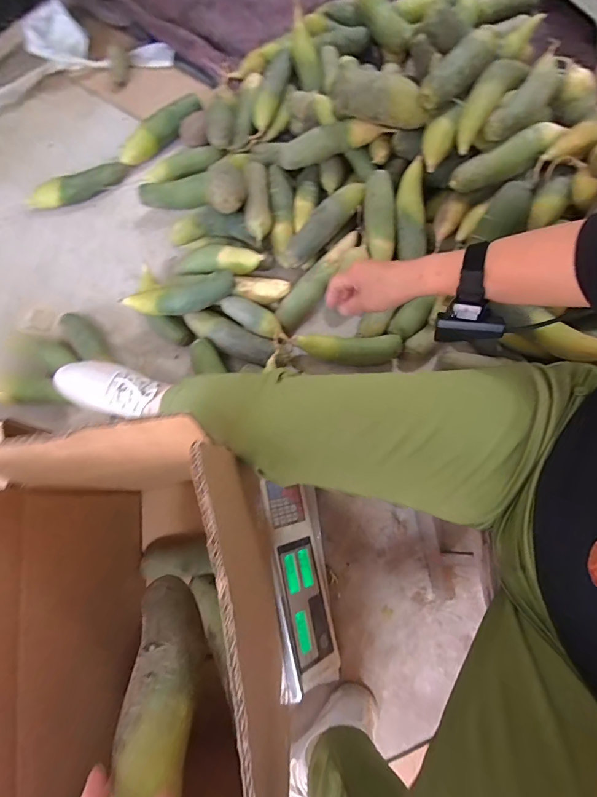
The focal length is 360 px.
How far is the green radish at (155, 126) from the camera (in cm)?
90.3
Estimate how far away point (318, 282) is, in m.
0.717
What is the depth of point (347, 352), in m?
0.710
